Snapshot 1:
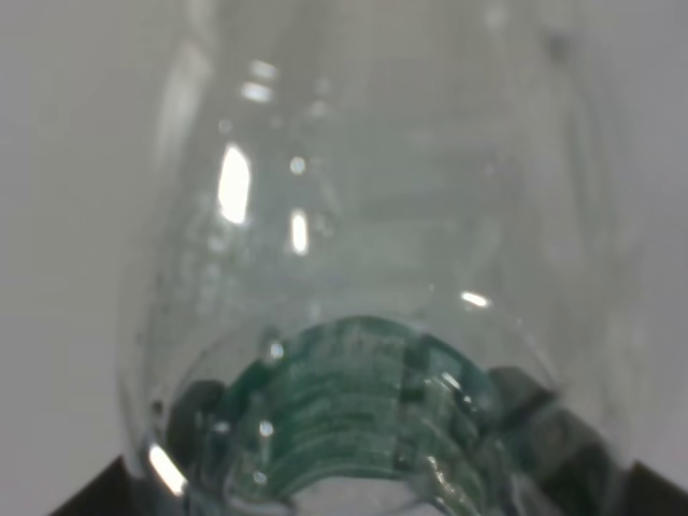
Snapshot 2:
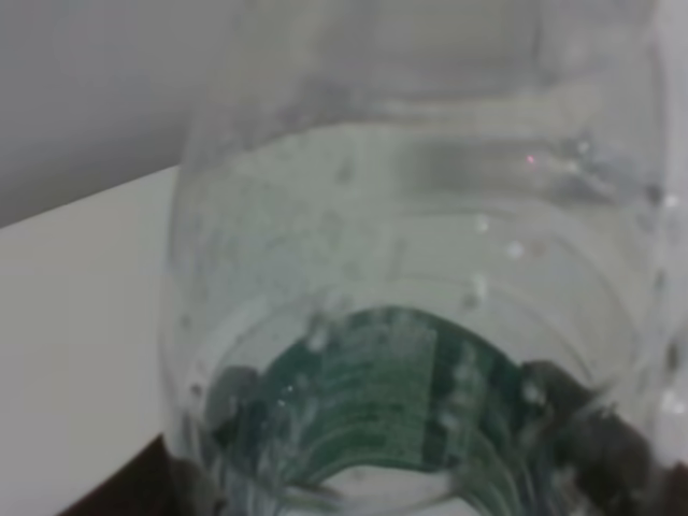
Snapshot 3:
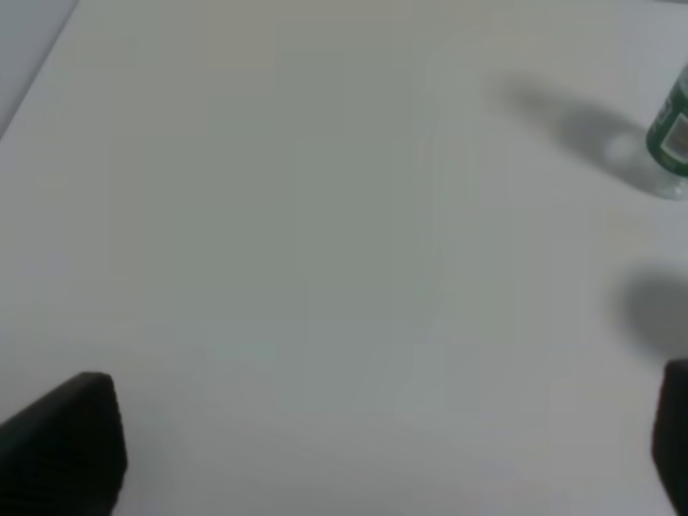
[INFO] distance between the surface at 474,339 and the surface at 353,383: 7.3 cm.
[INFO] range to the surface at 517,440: 32.6 cm.
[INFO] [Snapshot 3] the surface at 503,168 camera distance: 45.2 cm.
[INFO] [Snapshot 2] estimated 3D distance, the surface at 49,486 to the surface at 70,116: 17.4 cm.
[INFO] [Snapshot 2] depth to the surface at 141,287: 18.1 cm.
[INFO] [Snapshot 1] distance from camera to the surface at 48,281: 30.4 cm.
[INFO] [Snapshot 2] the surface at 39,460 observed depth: 13.7 cm.
